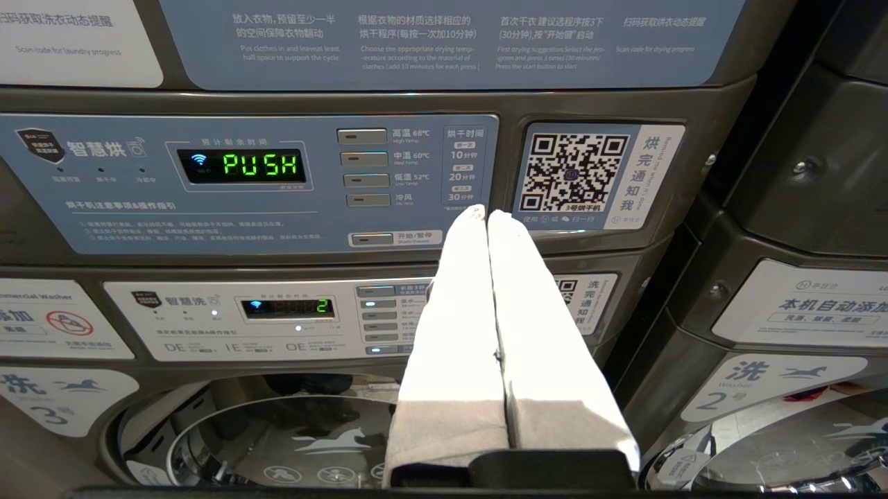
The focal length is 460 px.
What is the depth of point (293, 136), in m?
0.253
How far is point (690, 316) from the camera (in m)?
0.453
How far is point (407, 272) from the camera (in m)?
0.338
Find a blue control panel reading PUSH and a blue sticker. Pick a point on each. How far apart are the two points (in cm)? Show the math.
Blue control panel reading PUSH: pixel (164, 184), depth ≈ 27.2 cm
Blue sticker: pixel (257, 44), depth ≈ 21.9 cm
Difference across the image ≈ 9.9 cm
Depth difference = 27.2 - 21.9 = 5.3 cm
Distance = √(difference across the image² + depth difference²) = √(9.9² + 5.3²) = 11.2 cm
